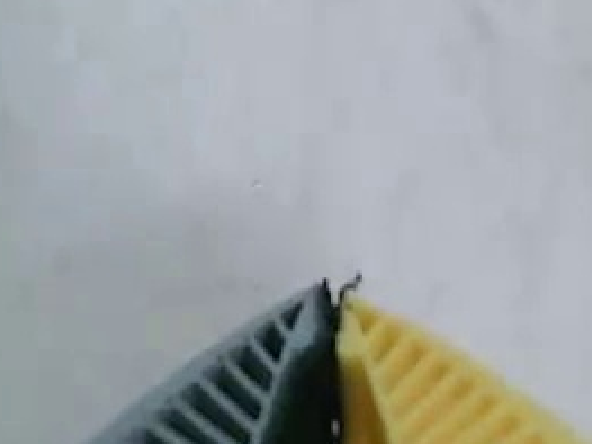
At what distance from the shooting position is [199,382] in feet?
0.360

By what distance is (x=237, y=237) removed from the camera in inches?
6.79

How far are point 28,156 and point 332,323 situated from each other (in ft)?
0.262

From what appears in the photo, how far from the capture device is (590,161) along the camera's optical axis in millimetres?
163

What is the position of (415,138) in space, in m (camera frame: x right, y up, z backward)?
(0.020, 0.014, -0.171)

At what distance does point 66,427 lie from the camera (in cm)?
16.9

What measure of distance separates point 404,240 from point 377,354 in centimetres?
4.9

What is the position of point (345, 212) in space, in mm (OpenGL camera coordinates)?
(8, 1, -170)

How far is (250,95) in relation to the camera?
0.179 meters

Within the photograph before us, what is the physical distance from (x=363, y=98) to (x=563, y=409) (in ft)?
0.201

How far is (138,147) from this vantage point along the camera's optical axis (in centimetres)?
18.1

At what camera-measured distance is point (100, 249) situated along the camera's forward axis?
177mm

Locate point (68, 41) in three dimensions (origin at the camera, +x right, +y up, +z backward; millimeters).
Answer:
(-41, 33, -189)

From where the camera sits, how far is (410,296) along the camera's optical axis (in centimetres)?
16.4

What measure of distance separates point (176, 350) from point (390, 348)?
5.7cm

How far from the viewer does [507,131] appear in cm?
16.8

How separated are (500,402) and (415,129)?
0.072 meters

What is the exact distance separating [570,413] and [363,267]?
4.0 centimetres
